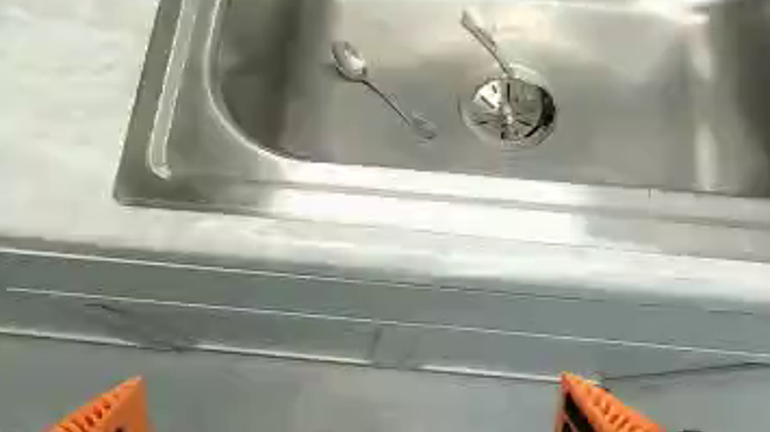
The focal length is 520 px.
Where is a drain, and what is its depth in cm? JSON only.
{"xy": [508, 109], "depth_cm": 59.0}
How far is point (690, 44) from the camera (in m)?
0.576
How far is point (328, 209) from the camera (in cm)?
34.5
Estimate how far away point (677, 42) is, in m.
0.582
